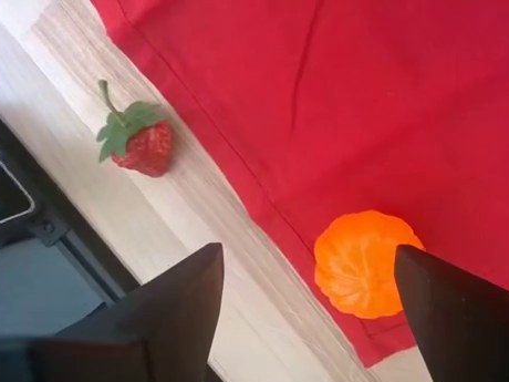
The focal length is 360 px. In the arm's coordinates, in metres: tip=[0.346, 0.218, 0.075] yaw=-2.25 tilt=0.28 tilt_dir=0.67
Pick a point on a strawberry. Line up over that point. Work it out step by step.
Strawberry: pixel (142, 145)
Where the gripper would land: (347, 189)
Gap right in the image ≈ -0.098 m
Gap up in the image ≈ 0.023 m
Image right, in the arm's axes = (cos(yaw), sin(yaw)) = (cos(-2.25), sin(-2.25)) = (-0.628, -0.778)
Image up, in the arm's axes = (-sin(yaw), cos(yaw)) = (0.778, -0.628)
Move = gap right × image right + gap up × image up = -0.098 × (-0.628, -0.778) + 0.023 × (0.778, -0.628) = (0.079, 0.062) m
Goal = tip + move = (0.346, 0.218) + (0.079, 0.062) = (0.425, 0.280) m
Length of the move = √(0.079² + 0.062²) = 0.100 m
Lined up before moving (within 0.02 m)? 0.100 ≥ 0.02, so no
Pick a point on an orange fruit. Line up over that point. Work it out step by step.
Orange fruit: pixel (364, 264)
Where the gripper would land: (347, 189)
Gap right in the image ≈ 0.012 m
Gap up in the image ≈ -0.023 m
Image right, in the arm's axes = (cos(yaw), sin(yaw)) = (cos(-2.25), sin(-2.25)) = (-0.628, -0.778)
Image up, in the arm's axes = (-sin(yaw), cos(yaw)) = (0.778, -0.628)
Move = gap right × image right + gap up × image up = 0.012 × (-0.628, -0.778) + (-0.023) × (0.778, -0.628) = (-0.025, 0.005) m
Goal = tip + move = (0.346, 0.218) + (-0.025, 0.005) = (0.321, 0.223) m
Length of the move = √((-0.025)² + 0.005²) = 0.025 m
Lined up before moving (within 0.02 m)? 0.025 ≥ 0.02, so no
